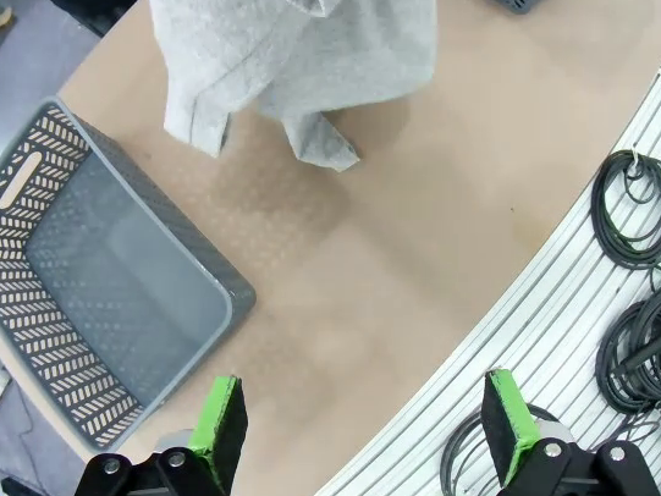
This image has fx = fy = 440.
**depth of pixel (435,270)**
Judging by eye, pixel (435,270) is 45.8 cm from the camera.

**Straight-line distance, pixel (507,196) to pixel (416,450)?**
Pixel (507,196) and pixel (416,450) are 38.7 cm apart.

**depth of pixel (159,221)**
Pixel (159,221) lies at roughly 34.9 cm from the camera.

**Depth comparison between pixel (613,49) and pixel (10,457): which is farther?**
Comparing pixel (613,49) with pixel (10,457), the object at greater depth is pixel (10,457).

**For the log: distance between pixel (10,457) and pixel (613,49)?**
The distance from pixel (10,457) to pixel (613,49) is 236.4 cm.

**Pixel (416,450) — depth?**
The image puts pixel (416,450) at a depth of 59.3 cm.

